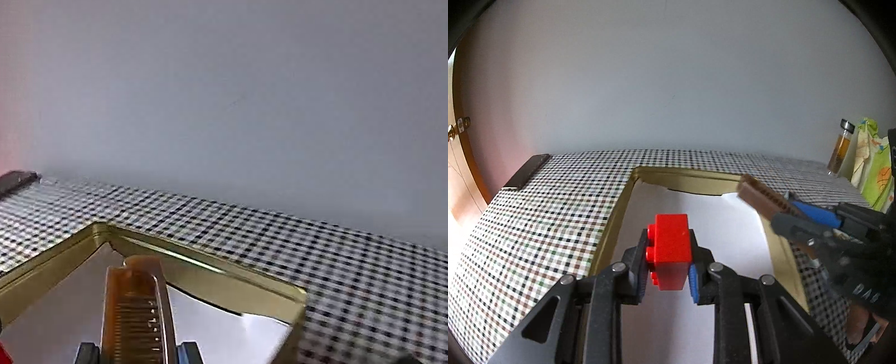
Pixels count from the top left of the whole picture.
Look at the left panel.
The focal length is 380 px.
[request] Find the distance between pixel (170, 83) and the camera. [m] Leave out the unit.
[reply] 0.453
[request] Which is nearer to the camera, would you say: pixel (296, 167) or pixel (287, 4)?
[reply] pixel (287, 4)
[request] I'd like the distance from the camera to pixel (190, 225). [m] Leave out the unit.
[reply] 0.413
